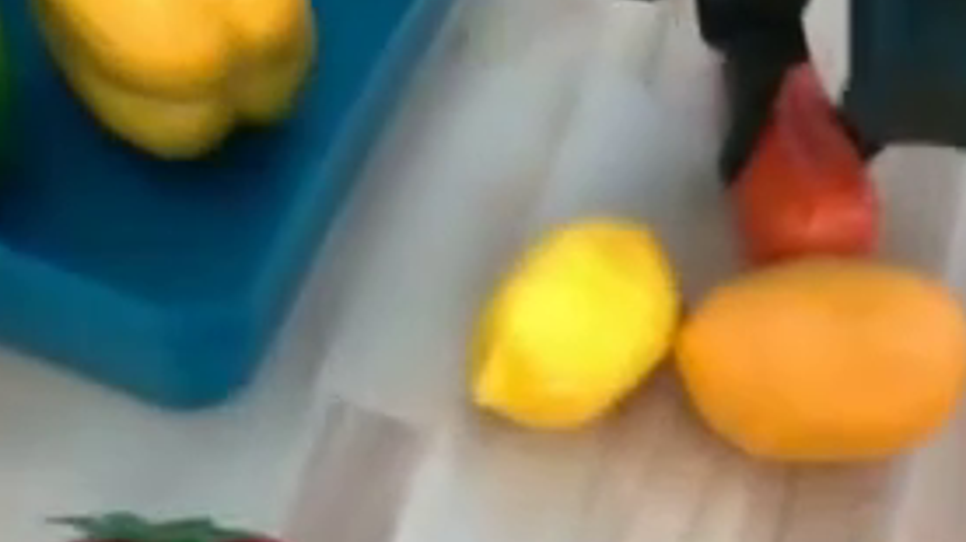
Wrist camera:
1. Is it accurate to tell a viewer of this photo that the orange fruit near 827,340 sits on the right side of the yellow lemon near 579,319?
yes
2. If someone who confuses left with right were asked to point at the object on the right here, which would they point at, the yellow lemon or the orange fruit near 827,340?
the yellow lemon
